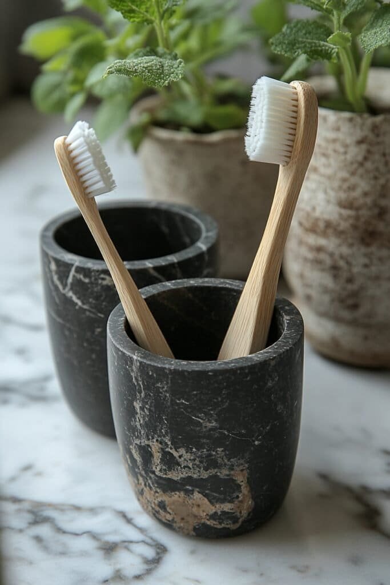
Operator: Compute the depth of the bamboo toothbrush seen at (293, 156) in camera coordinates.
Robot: approx. 47.8 cm
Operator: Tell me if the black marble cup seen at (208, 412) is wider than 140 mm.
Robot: no
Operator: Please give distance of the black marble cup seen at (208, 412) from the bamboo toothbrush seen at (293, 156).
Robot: approx. 10.9 cm
